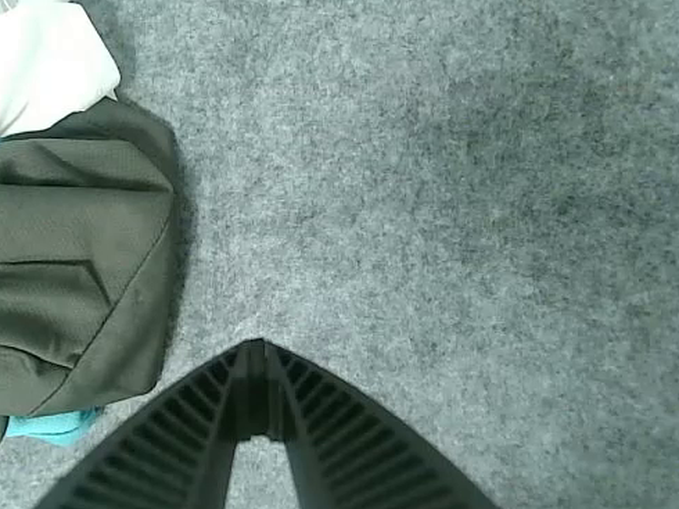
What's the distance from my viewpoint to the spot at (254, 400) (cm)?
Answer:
around 11.8 cm
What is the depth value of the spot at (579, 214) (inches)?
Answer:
around 8.9 in
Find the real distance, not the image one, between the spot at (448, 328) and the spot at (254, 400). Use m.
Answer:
around 0.124 m
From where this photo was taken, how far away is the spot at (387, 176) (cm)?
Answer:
around 22.8 cm
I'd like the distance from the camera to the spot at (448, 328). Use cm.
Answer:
around 22.9 cm
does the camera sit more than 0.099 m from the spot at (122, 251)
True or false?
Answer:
true
